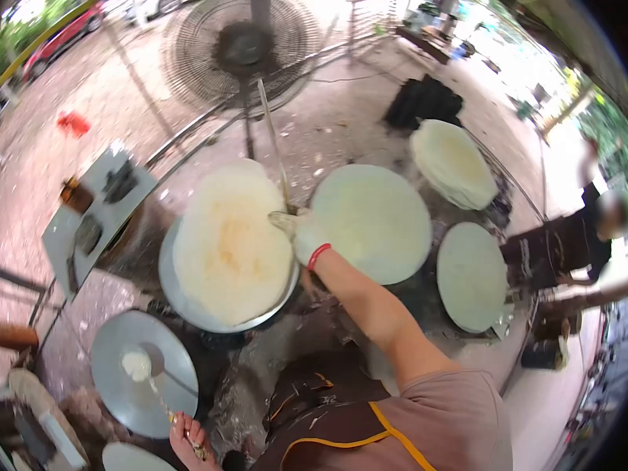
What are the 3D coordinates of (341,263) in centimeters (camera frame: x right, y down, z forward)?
(4.8, 4.8, 41.1)

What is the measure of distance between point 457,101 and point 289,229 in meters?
2.148

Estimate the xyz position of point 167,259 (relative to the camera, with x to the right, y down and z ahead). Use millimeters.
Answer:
(-416, 68, 595)

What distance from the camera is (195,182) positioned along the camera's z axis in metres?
1.522

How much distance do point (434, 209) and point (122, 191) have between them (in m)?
1.773

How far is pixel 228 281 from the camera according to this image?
1.684 ft

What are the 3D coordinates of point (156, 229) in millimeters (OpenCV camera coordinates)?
(-541, -23, 704)

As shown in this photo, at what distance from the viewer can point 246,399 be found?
45.15 inches

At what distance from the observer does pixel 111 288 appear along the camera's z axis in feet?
3.950

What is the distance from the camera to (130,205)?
529 mm

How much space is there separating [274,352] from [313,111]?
1970 mm

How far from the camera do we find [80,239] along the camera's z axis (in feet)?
1.490

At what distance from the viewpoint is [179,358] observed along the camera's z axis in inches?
19.51

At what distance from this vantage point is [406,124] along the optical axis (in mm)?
1880

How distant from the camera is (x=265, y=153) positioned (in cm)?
172.5
